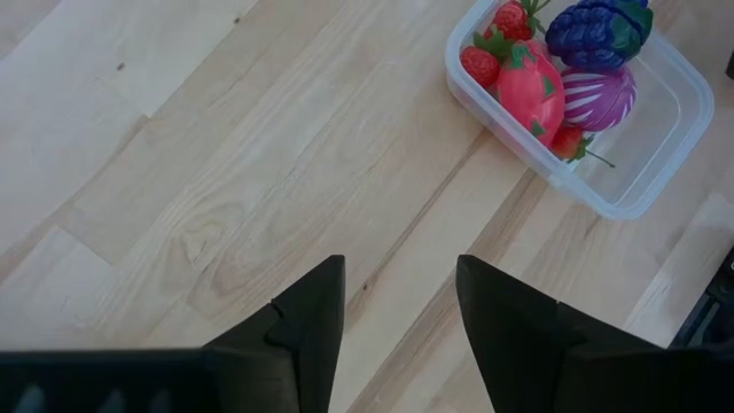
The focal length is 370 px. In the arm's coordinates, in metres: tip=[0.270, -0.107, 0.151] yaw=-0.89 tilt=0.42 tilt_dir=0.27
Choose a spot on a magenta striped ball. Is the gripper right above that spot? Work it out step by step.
Magenta striped ball: at (600, 92)
Going straight down, the gripper lands at: (346, 244)
Offset right in the image ≈ 0.166 m
Offset up in the image ≈ 0.103 m
Image right, in the arm's axes = (cos(yaw), sin(yaw)) = (cos(-0.89), sin(-0.89)) = (0.629, -0.777)
Image up, in the arm's axes = (-sin(yaw), cos(yaw)) = (0.777, 0.629)
Move = offset right * image right + offset up * image up = 0.166 * (0.629, -0.777) + 0.103 * (0.777, 0.629) = (0.184, -0.064) m
New position = tip + move = (0.270, -0.107) + (0.184, -0.064) = (0.454, -0.171) m
Length of the move = sqrt(0.184^2 + (-0.064)^2) = 0.195 m
Lined up (within 0.02 m)? 0.195 >= 0.02, so no
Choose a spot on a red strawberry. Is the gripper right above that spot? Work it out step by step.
Red strawberry: at (479, 63)
Going straight down, the gripper lands at: (346, 244)
Offset right in the image ≈ 0.088 m
Offset up in the image ≈ 0.124 m
Image right, in the arm's axes = (cos(yaw), sin(yaw)) = (cos(-0.89), sin(-0.89)) = (0.629, -0.777)
Image up, in the arm's axes = (-sin(yaw), cos(yaw)) = (0.777, 0.629)
Move = offset right * image right + offset up * image up = 0.088 * (0.629, -0.777) + 0.124 * (0.777, 0.629) = (0.152, 0.010) m
New position = tip + move = (0.270, -0.107) + (0.152, 0.010) = (0.422, -0.097) m
Length of the move = sqrt(0.152^2 + 0.010^2) = 0.152 m
Lined up (within 0.02 m)? 0.152 >= 0.02, so no
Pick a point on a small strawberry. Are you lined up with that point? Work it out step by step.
Small strawberry: at (569, 143)
Going straight down, the gripper lands at: (346, 244)
Offset right in the image ≈ 0.161 m
Offset up in the image ≈ 0.074 m
Image right, in the arm's axes = (cos(yaw), sin(yaw)) = (cos(-0.89), sin(-0.89)) = (0.629, -0.777)
Image up, in the arm's axes = (-sin(yaw), cos(yaw)) = (0.777, 0.629)
Move = offset right * image right + offset up * image up = 0.161 * (0.629, -0.777) + 0.074 * (0.777, 0.629) = (0.159, -0.079) m
New position = tip + move = (0.270, -0.107) + (0.159, -0.079) = (0.429, -0.186) m
Length of the move = sqrt(0.159^2 + (-0.079)^2) = 0.178 m
Lined up (within 0.02 m)? 0.178 >= 0.02, so no
